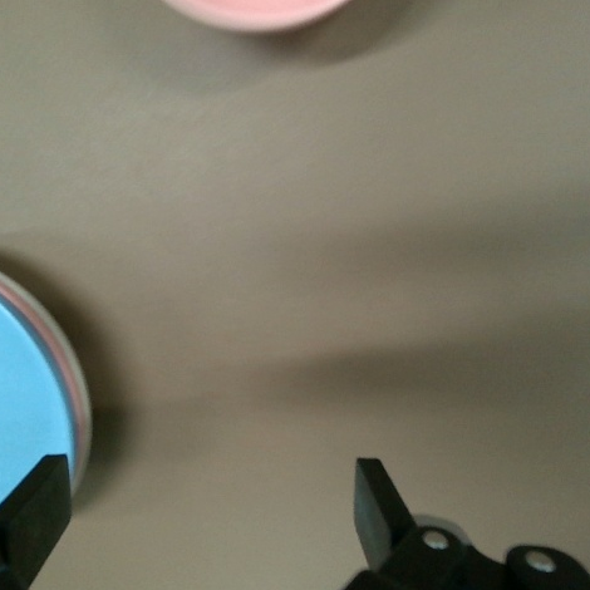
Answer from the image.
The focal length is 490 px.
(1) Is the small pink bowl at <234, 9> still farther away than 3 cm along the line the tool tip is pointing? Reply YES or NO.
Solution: YES.
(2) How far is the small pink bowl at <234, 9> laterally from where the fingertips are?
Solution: 0.5 cm to the right.
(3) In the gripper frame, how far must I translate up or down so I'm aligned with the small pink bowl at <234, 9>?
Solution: 17.6 cm up.
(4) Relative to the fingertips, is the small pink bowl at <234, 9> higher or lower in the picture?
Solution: Higher.
